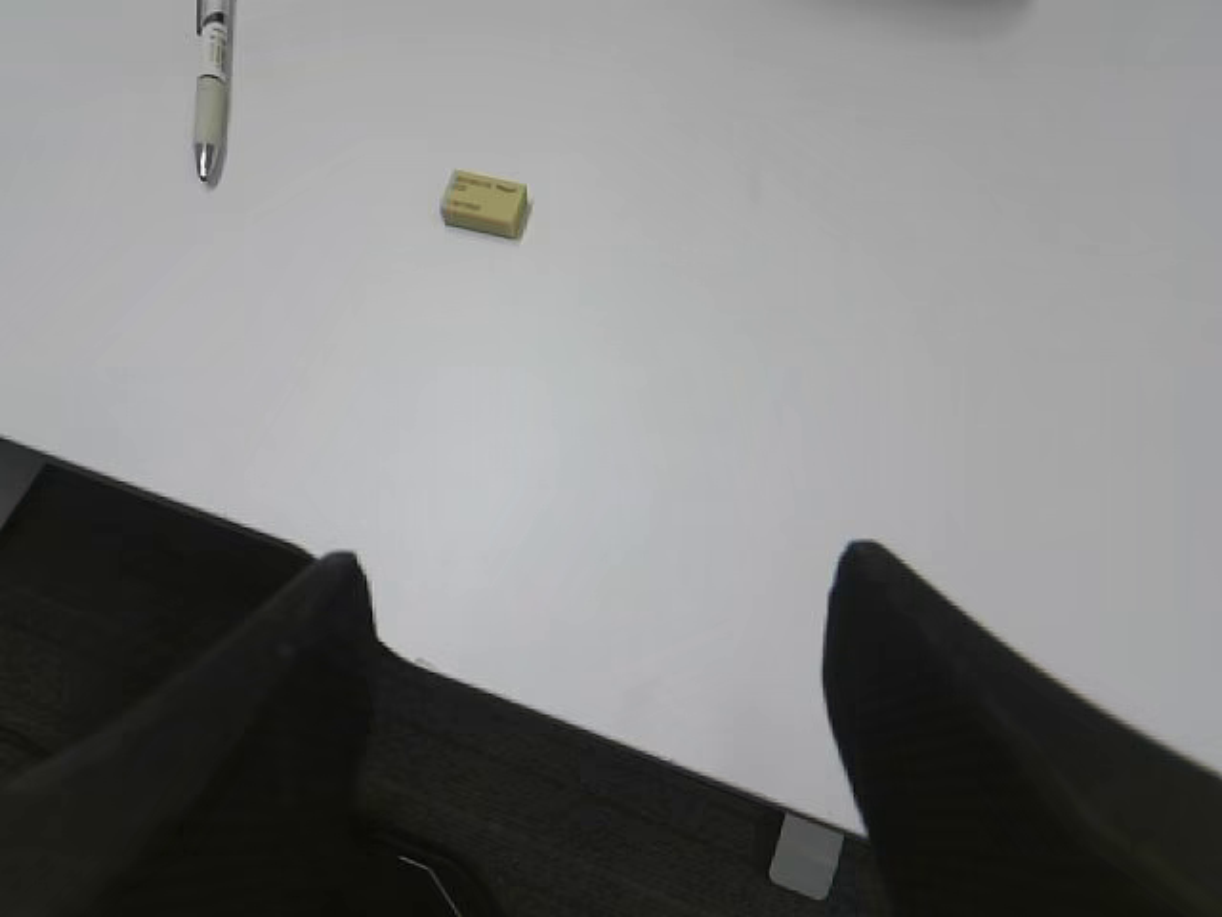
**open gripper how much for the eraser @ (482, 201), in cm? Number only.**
2.3

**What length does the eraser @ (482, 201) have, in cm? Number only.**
3.4

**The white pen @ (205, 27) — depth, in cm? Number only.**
42.9

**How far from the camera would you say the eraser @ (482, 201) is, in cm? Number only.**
38.4

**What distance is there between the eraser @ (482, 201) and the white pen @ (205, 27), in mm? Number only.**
165

